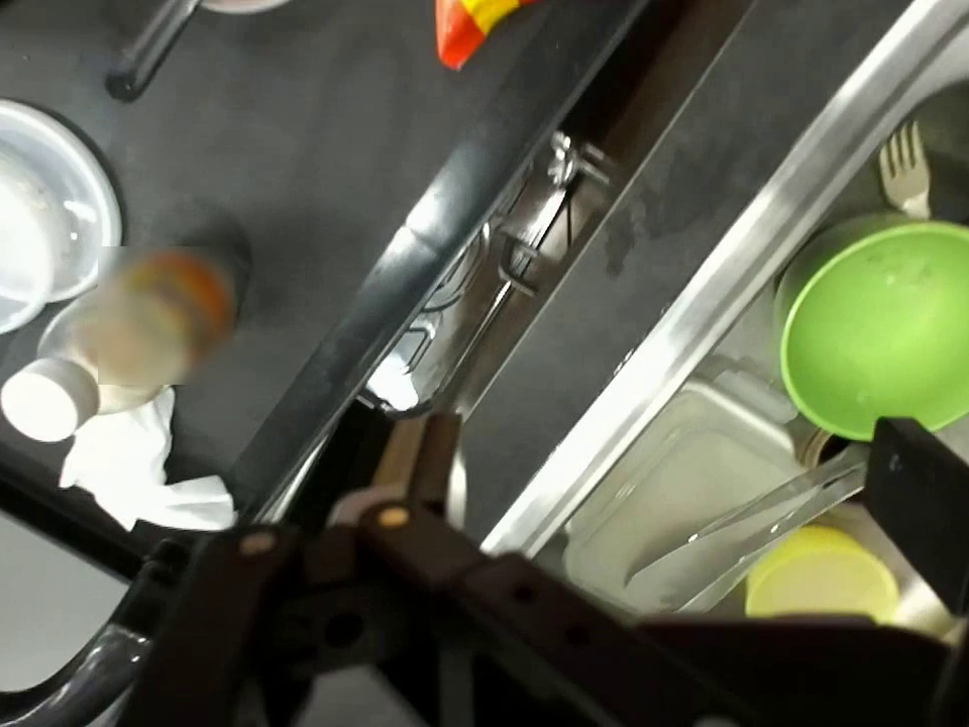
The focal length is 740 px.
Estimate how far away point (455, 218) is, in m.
0.430
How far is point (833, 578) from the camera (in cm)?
61.8
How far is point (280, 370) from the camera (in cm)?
47.9
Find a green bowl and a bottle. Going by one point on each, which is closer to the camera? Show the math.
Green bowl: at (900, 311), depth ≈ 48.6 cm
Bottle: at (133, 334), depth ≈ 40.4 cm
Comparison: 40.4 < 48.6
Closer to the camera: bottle
